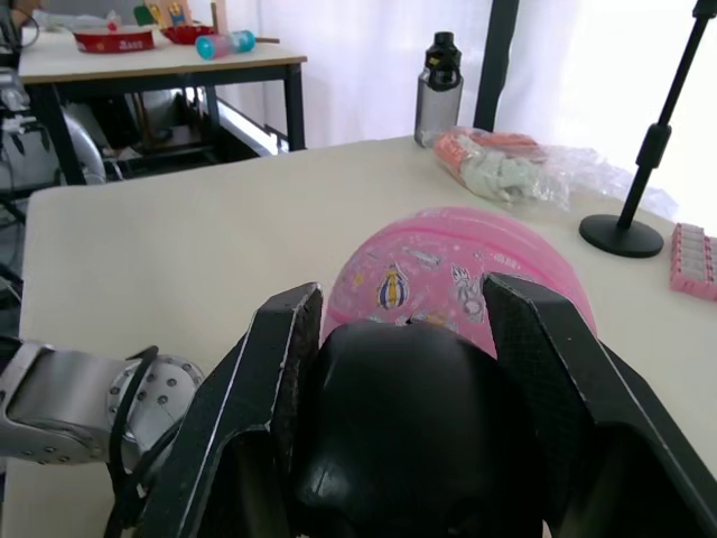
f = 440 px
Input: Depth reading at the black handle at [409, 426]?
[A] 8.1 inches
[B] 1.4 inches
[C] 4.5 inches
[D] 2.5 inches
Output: D
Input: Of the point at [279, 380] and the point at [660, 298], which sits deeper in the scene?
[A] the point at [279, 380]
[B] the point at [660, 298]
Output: B
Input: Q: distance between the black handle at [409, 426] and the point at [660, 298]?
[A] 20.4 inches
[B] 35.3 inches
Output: A
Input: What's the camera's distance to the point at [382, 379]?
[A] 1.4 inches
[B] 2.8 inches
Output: B
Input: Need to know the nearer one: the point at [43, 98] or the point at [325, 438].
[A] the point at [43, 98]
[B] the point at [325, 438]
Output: B
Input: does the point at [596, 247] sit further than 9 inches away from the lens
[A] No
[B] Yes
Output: B
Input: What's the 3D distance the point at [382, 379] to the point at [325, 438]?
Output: 0.5 inches.
